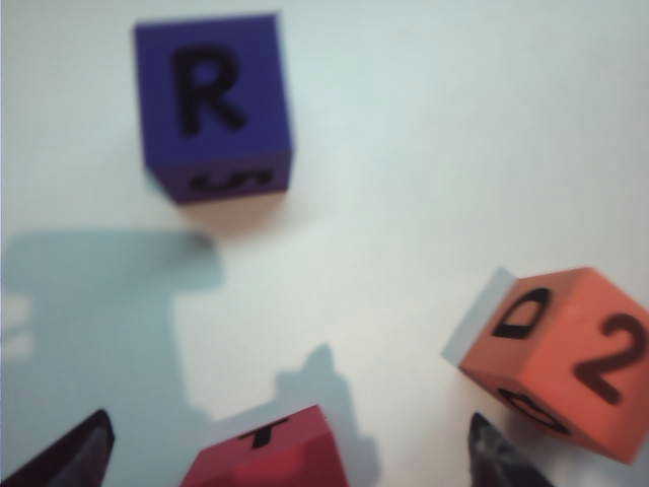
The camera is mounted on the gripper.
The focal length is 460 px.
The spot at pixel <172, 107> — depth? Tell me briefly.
The range from the camera to the spot at pixel <172, 107> is 0.153 metres.
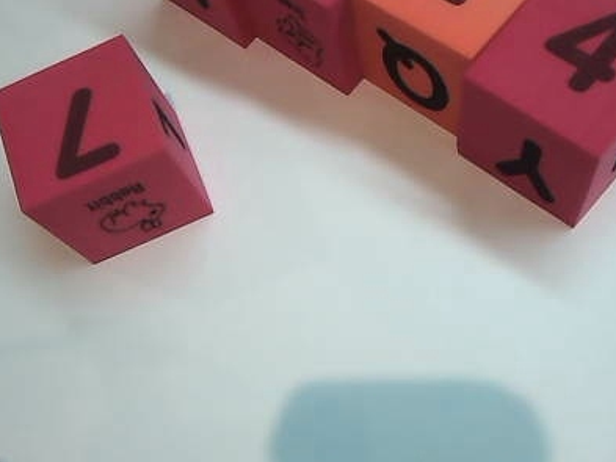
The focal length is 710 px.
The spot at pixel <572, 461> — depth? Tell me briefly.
The range from the camera to the spot at pixel <572, 461> is 0.217 metres.
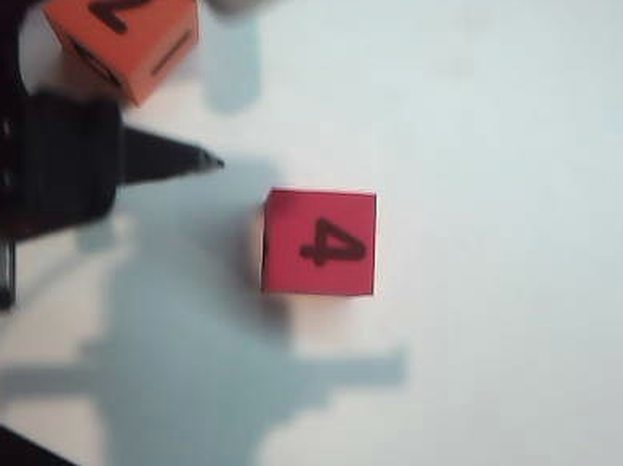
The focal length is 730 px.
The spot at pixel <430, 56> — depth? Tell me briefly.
The range from the camera to the spot at pixel <430, 56> is 0.412 metres.
